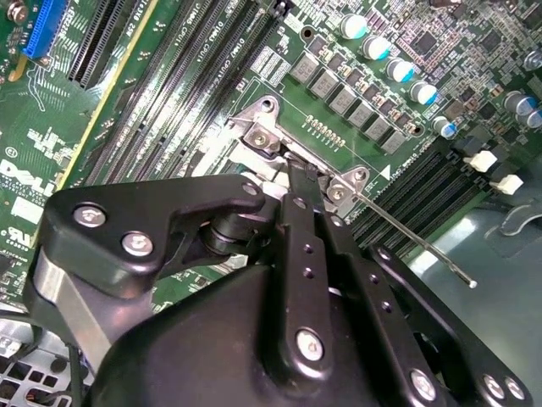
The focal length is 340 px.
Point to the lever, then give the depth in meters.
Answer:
[407,231], 0.174 meters

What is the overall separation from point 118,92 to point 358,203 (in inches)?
4.68

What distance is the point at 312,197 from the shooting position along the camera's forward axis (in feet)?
0.435

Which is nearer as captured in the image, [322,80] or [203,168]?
[322,80]

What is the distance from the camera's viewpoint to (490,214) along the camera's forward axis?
6.72 inches

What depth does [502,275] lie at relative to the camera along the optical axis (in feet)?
0.494

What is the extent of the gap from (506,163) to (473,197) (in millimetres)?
26

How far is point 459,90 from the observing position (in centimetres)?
14.4

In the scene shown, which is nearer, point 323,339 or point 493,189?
point 323,339

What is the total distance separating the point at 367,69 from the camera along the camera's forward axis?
0.138 metres

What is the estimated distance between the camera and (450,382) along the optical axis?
8.5 centimetres

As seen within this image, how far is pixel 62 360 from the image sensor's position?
9.93 inches

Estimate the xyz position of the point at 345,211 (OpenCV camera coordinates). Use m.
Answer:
(0.039, 0.005, 0.171)

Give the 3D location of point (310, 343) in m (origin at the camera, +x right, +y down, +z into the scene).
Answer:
(0.008, 0.027, 0.063)

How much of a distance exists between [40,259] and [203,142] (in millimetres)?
92

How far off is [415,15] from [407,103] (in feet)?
0.111

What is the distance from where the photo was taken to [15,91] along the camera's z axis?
14.0cm

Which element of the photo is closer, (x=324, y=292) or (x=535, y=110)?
(x=324, y=292)
